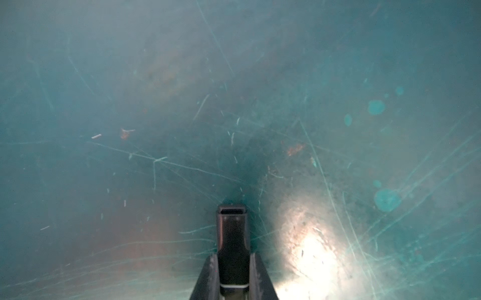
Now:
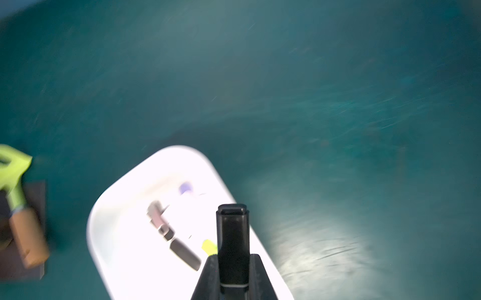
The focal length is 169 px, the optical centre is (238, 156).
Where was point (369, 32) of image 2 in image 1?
[311, 83]
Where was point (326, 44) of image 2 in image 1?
[192, 132]
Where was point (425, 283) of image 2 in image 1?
out of view
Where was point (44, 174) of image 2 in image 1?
out of view
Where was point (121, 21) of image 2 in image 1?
out of view
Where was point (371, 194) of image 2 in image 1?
out of view
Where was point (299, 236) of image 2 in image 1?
out of view
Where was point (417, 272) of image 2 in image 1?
out of view
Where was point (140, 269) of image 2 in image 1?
out of view
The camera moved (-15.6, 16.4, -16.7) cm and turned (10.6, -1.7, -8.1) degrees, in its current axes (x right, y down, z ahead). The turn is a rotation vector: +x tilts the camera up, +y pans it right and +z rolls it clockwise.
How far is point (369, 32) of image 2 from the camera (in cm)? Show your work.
Match in image 1: (311, 83)
Lens distortion: small, but non-square pixels can throw off triangulation
Estimated depth ≈ 25.4 cm
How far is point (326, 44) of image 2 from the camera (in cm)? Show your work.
Match in image 1: (192, 132)
Lens distortion: small, but non-square pixels can throw off triangulation
Estimated depth ≈ 25.8 cm
